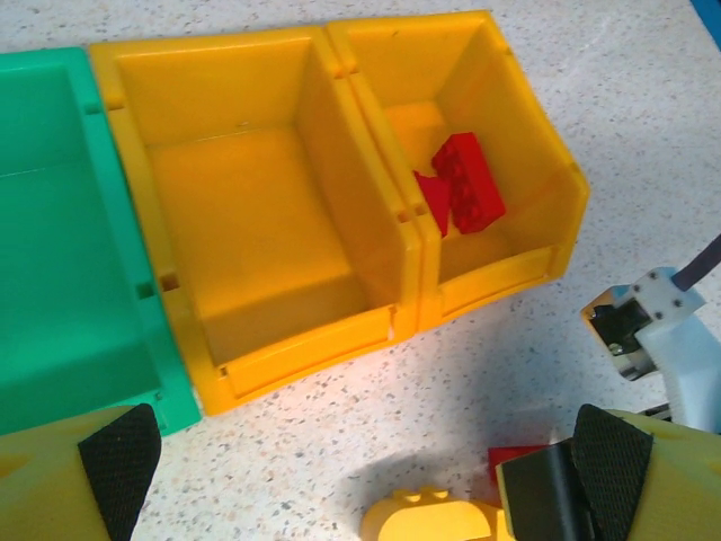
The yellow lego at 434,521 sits 8.8 inches from the camera.
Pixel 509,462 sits 8.4 inches from the camera.
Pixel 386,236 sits 9.0 inches from the camera.
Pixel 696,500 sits 2.4 inches from the camera.
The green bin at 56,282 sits 9.3 inches from the camera.
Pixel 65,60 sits 7.8 inches from the camera.
